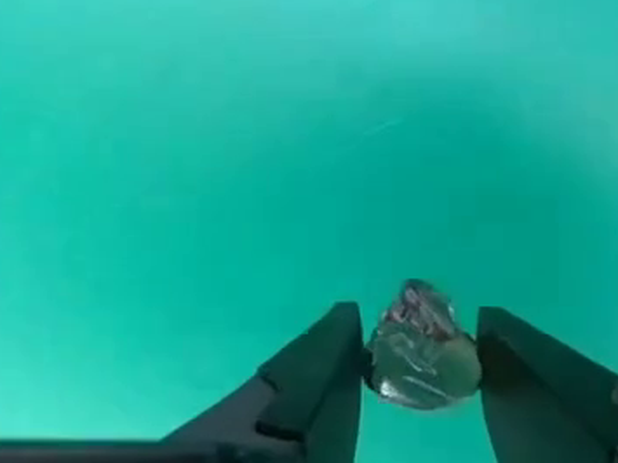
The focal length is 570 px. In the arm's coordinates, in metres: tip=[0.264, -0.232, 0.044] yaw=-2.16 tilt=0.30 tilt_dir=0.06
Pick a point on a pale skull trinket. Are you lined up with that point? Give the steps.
Pale skull trinket: pixel (420, 348)
Where the gripper would land: (424, 330)
Gap right in the picture ≈ 0.001 m
Gap up in the picture ≈ 0.003 m
Picture right, in the arm's axes = (cos(yaw), sin(yaw)) = (cos(-2.16), sin(-2.16)) = (-0.556, -0.831)
Picture up, in the arm's axes = (-sin(yaw), cos(yaw)) = (0.831, -0.556)
Move = gap right × picture right + gap up × picture up = 0.001 × (-0.556, -0.831) + 0.003 × (0.831, -0.556) = (0.002, -0.002) m
Goal = tip + move = (0.264, -0.232) + (0.002, -0.002) = (0.266, -0.234) m
Distance to move = √(0.002² + (-0.002)²) = 0.003 m
Lined up (within 0.02 m)? 0.003 < 0.02, so yes
